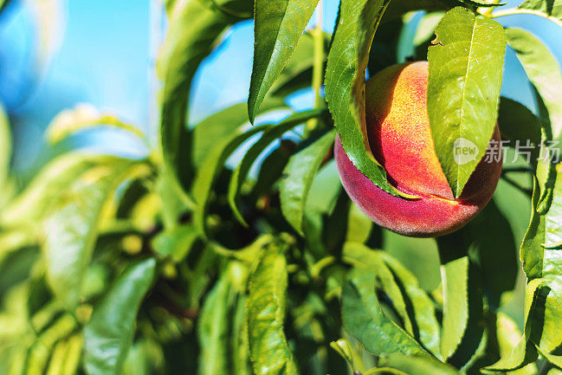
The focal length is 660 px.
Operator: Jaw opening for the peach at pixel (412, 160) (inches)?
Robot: 2.8 in
